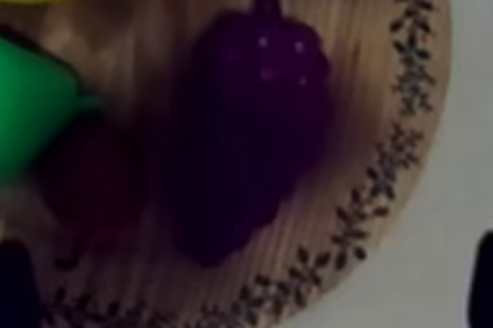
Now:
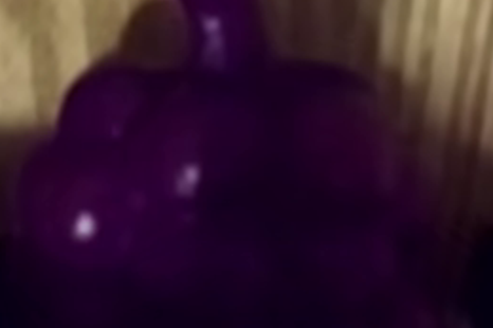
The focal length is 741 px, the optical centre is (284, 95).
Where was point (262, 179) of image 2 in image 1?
[282, 43]
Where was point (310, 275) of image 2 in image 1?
[294, 73]
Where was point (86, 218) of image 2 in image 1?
[230, 50]
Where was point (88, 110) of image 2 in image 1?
[228, 24]
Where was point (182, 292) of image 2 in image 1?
[257, 75]
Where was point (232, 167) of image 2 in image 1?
[274, 38]
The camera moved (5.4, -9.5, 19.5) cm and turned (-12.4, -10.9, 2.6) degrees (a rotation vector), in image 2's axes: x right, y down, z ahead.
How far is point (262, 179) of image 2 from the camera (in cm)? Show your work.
In image 1: (282, 43)
Lens distortion: small
Corrected for the turn = (282, 43) rotated by (12.4, 10.9, -2.6) degrees = (422, -129)
Disparity in y = -129 - 179 = -308 px
Pixels from centre = -129 - 95 = -224 px
Depth = (focal length × move down - pixels from centre × move ahead) / disparity = (741 × (-9.5) - (-224) × 19.5) / (-308) = (-7039.5 - (-4368)) / (-308) = -2671.5 / (-308) = 8.7 cm
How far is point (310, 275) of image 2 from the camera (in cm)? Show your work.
In image 1: (294, 73)
Lens distortion: small
Corrected for the turn = (294, 73) rotated by (12.4, 10.9, -2.6) degrees = (435, -98)
Disparity in y = -98 - 275 = -373 px
Pixels from centre = -98 - 95 = -193 px
Depth = (focal length × move down - pixels from centre × move ahead) / disparity = (741 × (-9.5) - (-193) × 19.5) / (-373) = (-7039.5 - (-3763.5)) / (-373) = -3276 / (-373) = 8.8 cm
